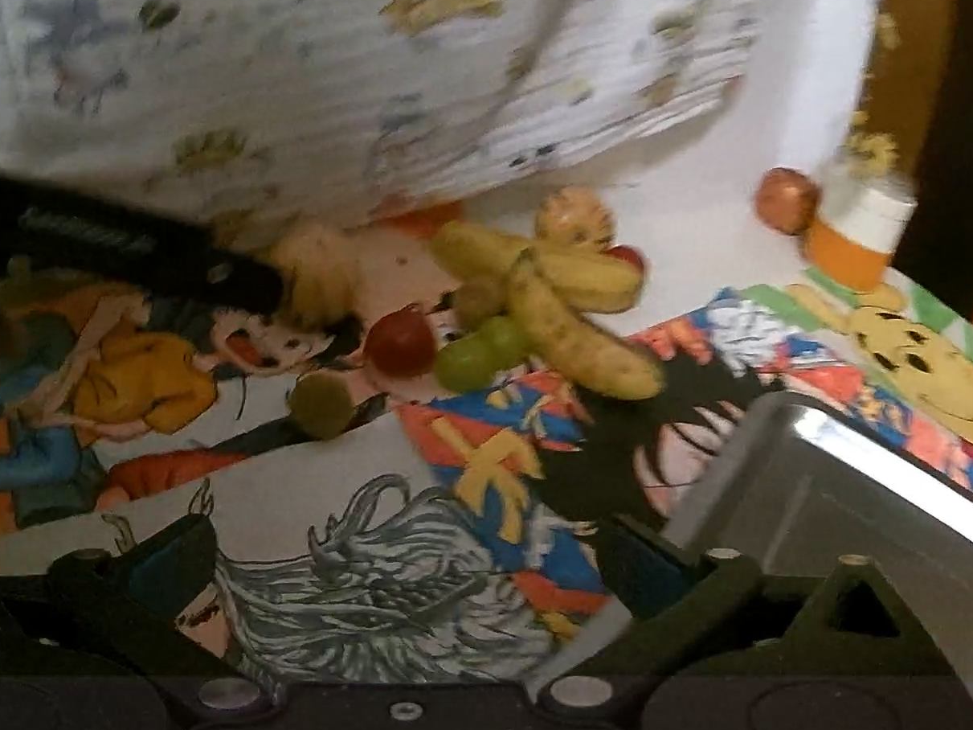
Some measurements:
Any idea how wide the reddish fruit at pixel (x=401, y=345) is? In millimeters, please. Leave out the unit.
33
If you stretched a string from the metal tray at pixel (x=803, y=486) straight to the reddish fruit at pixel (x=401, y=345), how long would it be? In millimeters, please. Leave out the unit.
201
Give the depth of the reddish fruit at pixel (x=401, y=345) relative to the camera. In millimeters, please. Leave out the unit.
269
